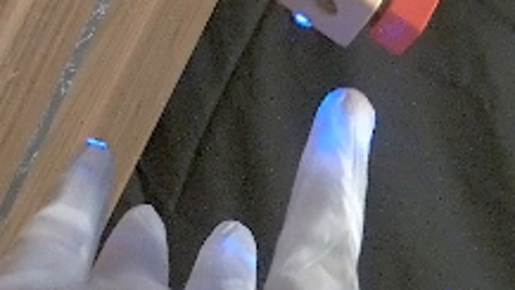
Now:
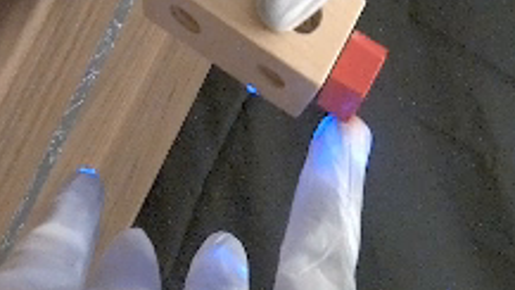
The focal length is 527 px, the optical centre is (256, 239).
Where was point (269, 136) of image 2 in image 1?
[277, 77]
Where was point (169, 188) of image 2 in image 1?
[174, 128]
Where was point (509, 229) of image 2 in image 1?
[503, 176]
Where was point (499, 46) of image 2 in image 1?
out of view
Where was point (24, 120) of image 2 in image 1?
[40, 50]
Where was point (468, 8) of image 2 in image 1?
out of view
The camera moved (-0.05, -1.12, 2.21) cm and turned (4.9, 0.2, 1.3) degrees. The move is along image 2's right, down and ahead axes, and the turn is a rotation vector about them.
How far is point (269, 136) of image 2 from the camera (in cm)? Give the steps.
Match in image 1: (277, 77)
Lens distortion: small, but non-square pixels can throw off triangulation
Depth ≈ 60.9 cm
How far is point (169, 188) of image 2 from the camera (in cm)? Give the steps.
Match in image 1: (174, 128)
Lens distortion: small, but non-square pixels can throw off triangulation
Depth ≈ 60.7 cm
